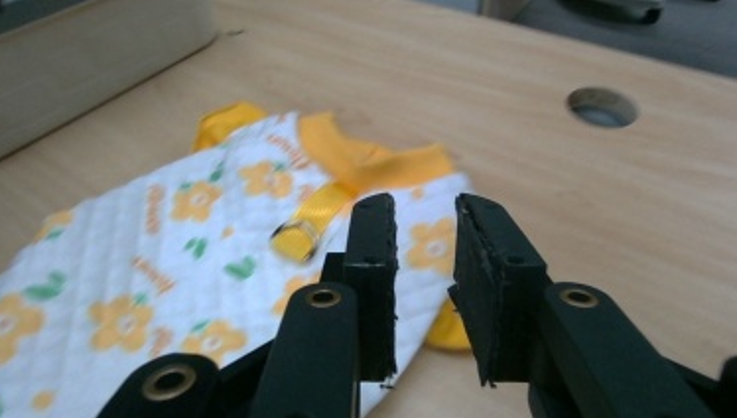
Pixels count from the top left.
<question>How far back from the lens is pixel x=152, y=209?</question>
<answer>~23.5 cm.</answer>
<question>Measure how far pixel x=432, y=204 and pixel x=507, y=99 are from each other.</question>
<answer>~13.9 cm.</answer>
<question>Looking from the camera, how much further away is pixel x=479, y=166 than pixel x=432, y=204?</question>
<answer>~4.8 cm.</answer>
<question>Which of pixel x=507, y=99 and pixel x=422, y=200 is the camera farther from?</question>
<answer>Pixel x=507, y=99.</answer>
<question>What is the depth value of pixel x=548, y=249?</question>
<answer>~22.5 cm.</answer>
